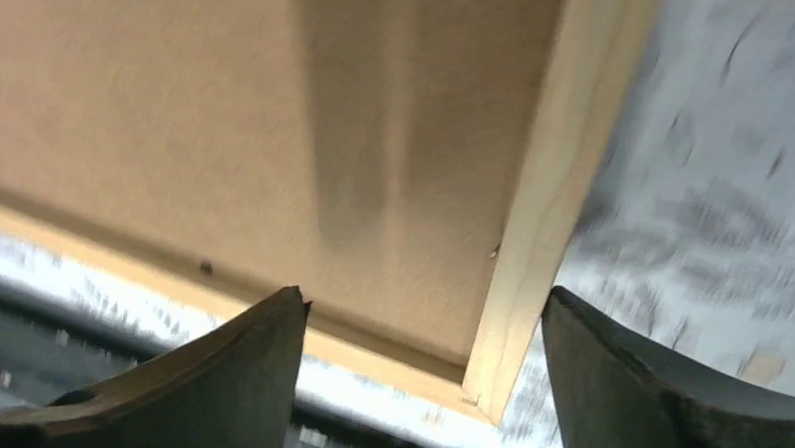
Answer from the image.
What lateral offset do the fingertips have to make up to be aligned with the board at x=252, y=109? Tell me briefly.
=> Approximately 5.1 centimeters to the left.
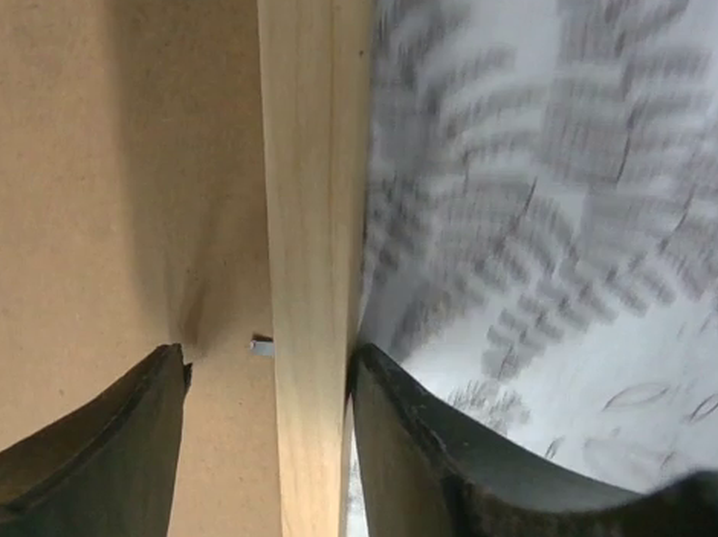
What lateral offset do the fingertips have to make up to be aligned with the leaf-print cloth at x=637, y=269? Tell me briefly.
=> Approximately 6.9 centimeters to the right.
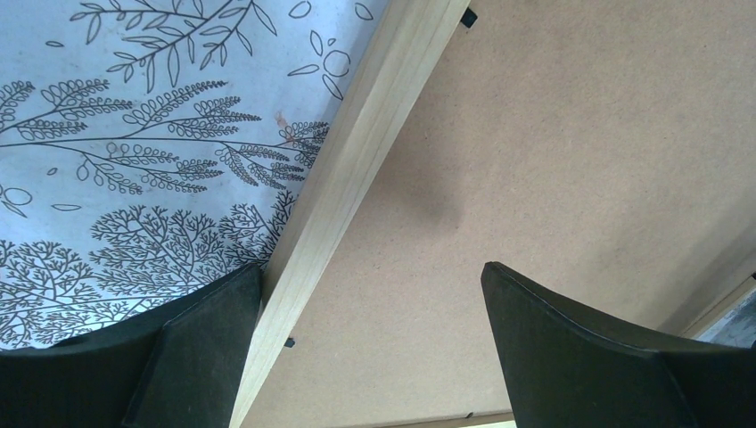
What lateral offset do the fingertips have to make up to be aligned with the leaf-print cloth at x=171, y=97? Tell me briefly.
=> Approximately 5.5 centimeters to the left.
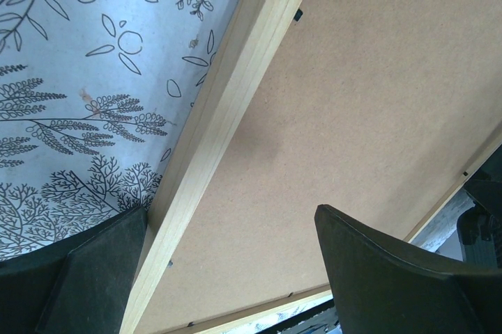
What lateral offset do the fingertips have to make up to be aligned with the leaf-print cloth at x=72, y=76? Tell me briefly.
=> Approximately 5.2 centimeters to the left.
